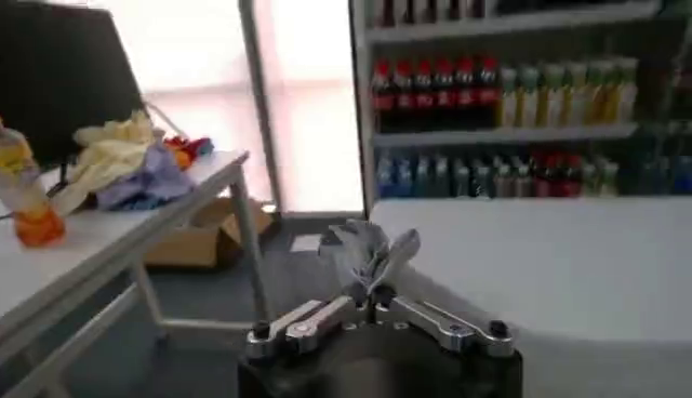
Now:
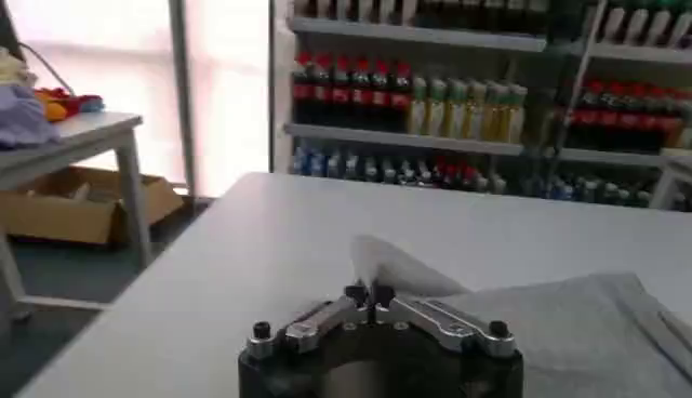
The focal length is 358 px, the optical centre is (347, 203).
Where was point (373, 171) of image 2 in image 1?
[464, 172]
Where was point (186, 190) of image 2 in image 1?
[273, 207]
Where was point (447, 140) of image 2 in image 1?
[544, 130]
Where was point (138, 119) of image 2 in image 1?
[246, 155]
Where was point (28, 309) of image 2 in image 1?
[166, 330]
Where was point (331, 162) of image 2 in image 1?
[420, 169]
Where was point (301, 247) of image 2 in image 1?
[470, 282]
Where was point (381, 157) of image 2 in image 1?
[471, 155]
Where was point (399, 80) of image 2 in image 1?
[486, 75]
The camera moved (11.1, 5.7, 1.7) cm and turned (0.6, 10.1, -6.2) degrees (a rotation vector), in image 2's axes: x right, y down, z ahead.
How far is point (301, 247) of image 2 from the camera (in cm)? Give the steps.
Match in image 1: (470, 282)
Lens distortion: small
Without the rotation = (470, 282) rotated by (-0.6, -10.1, 6.2) degrees = (394, 292)
Shift in x = 394 - 301 = 93 px
Pixels from centre = 394 - 347 = 47 px
Depth = (focal length * move right - pixels from centre * move ahead) / shift = (358 * 11.1 - 47 * 1.7) / 93 = (3973.8 - 79.9) / 93 = 3893.9 / 93 = 41.9 cm
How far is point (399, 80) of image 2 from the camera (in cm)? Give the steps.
Match in image 1: (486, 75)
Lens distortion: small
Without the rotation = (486, 75) rotated by (-0.6, -10.1, 6.2) degrees = (429, 97)
Shift in x = 429 - 399 = 30 px
Pixels from centre = 429 - 347 = 82 px
Depth = (focal length * move right - pixels from centre * move ahead) / shift = (358 * 11.1 - 82 * 1.7) / 30 = (3973.8 - 139.4) / 30 = 3834.4 / 30 = 127.8 cm
